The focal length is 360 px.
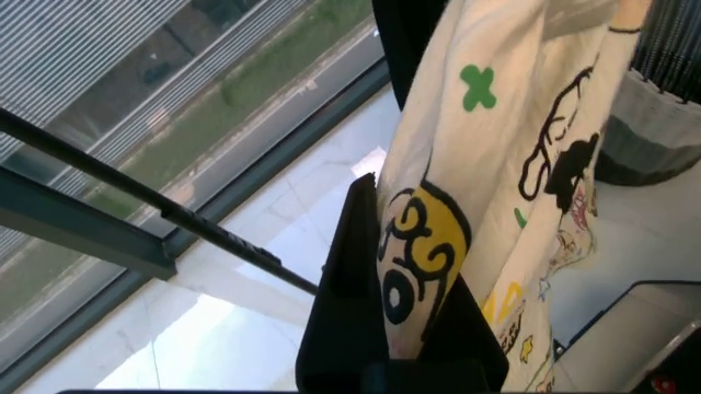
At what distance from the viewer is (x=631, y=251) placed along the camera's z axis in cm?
92.4

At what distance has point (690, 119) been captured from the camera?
0.623 meters

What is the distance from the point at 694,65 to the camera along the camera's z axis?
910mm

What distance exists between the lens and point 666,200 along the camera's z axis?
0.935 m

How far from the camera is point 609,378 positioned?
0.643 m

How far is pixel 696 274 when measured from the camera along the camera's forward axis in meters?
0.848

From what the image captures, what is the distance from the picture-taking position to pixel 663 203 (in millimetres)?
936

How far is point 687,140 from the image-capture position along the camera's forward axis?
0.693m
